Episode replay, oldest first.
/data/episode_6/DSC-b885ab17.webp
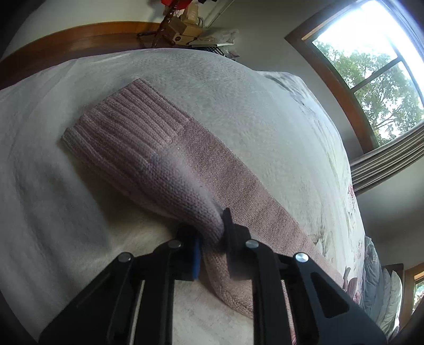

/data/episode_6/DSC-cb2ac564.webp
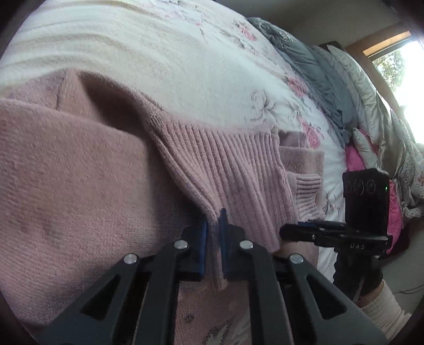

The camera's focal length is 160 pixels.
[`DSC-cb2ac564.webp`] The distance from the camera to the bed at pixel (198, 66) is eight inches.
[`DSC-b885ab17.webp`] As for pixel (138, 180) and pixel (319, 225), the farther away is pixel (319, 225).
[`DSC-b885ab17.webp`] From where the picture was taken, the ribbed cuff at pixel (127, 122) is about four inches away.
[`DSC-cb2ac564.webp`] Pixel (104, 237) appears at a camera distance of three inches.
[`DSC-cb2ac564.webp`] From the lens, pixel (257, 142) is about seven inches away.
